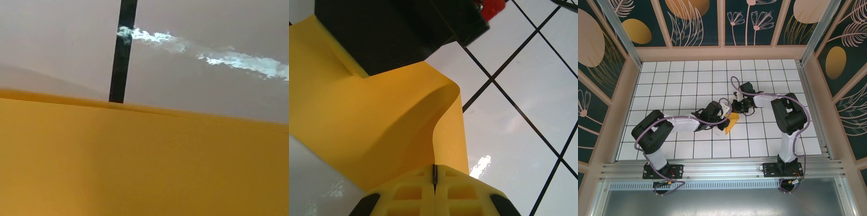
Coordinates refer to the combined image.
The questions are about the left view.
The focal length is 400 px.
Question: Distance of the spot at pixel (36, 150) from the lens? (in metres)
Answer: 0.100

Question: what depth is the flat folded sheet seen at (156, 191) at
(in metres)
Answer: 0.083

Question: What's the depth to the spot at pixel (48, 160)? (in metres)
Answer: 0.098

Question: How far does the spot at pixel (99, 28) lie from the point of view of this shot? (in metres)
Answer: 0.087

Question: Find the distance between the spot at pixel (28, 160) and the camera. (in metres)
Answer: 0.102

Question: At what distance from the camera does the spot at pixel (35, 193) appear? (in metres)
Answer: 0.102

